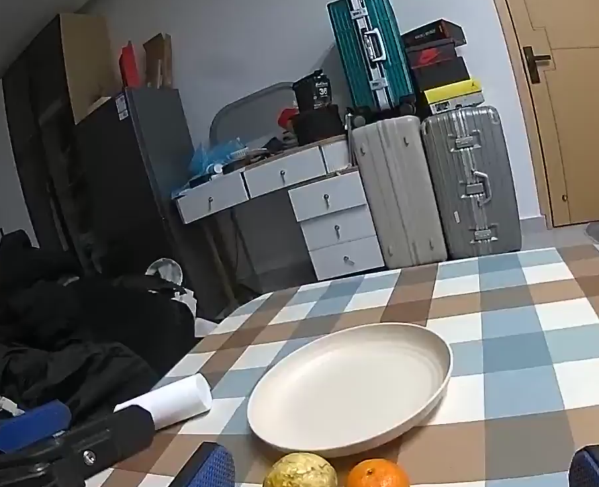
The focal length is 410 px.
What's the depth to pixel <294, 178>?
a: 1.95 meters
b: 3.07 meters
a
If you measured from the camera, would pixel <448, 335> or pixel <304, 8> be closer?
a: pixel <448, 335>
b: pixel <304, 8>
a
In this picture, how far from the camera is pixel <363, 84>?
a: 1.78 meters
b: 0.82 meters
a
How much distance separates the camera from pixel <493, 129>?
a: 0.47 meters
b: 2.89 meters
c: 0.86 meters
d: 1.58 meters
d
